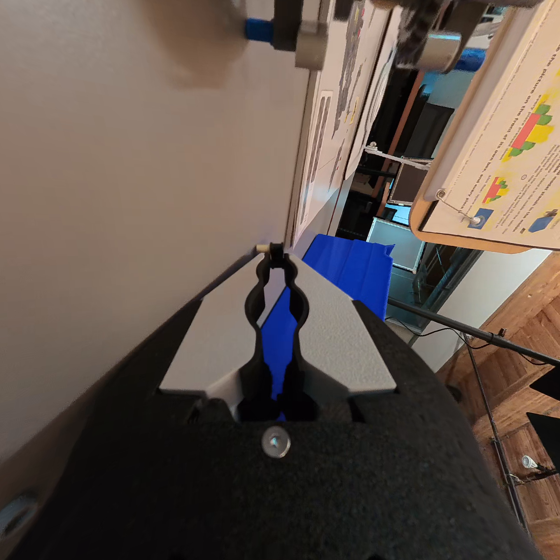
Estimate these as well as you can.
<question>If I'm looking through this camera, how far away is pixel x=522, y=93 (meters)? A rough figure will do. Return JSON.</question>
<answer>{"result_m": 0.27}</answer>
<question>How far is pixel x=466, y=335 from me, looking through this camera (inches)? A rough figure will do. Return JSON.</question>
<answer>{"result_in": 154}</answer>
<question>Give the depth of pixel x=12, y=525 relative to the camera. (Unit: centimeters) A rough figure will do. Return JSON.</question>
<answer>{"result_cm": 6}</answer>
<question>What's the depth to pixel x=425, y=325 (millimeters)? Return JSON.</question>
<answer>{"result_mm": 4337}</answer>
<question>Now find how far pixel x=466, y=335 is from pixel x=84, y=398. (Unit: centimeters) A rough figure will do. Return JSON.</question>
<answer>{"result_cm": 507}</answer>
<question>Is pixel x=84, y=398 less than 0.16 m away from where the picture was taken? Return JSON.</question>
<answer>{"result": true}</answer>
